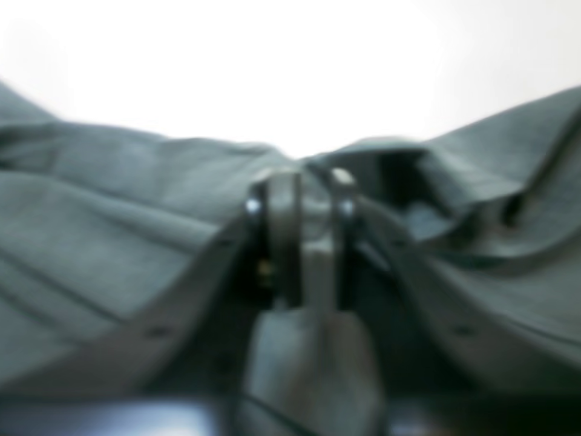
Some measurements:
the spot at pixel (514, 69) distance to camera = 20.4 centimetres
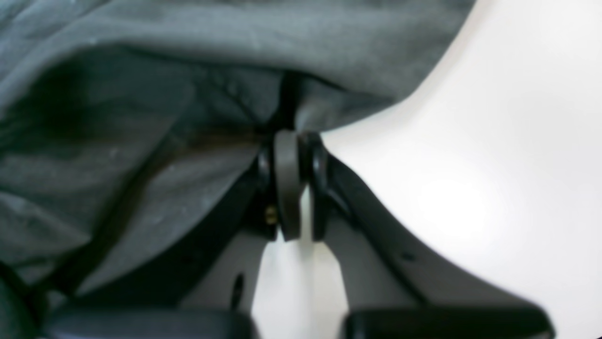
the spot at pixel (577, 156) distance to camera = 11.9 centimetres
